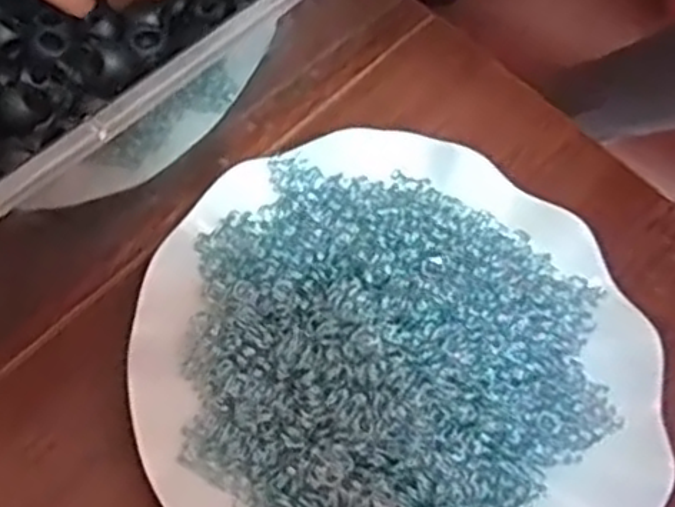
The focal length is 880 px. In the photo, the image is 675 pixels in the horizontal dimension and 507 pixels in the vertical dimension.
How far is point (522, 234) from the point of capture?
1.160 ft

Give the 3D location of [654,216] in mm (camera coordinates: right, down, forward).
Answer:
(130, -17, 403)

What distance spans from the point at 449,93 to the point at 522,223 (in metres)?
0.077

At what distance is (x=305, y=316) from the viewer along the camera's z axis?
0.317m

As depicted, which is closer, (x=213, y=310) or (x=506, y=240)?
(x=213, y=310)

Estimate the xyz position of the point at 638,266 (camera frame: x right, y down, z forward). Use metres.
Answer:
(0.121, 0.004, 0.396)

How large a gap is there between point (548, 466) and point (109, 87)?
0.645ft

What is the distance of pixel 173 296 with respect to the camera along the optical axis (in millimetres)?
315

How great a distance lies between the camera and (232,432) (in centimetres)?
30.2

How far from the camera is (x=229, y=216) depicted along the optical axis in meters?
0.331

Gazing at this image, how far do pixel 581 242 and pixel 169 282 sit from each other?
15.7 cm

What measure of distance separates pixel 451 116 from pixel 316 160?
79 millimetres

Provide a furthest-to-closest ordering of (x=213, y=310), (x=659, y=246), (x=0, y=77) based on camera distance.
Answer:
(x=659, y=246)
(x=213, y=310)
(x=0, y=77)

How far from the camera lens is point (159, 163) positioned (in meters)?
0.324

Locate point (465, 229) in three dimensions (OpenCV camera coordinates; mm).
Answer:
(47, -10, 351)

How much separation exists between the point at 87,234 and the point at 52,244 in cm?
1.5

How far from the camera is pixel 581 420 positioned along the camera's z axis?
0.332m

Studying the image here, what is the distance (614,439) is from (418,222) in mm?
100

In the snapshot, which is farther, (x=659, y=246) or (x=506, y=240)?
(x=659, y=246)

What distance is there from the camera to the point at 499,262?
349mm

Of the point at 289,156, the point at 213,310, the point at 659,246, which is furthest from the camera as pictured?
the point at 659,246

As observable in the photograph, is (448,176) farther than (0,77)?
Yes

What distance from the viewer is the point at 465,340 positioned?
1.099 ft
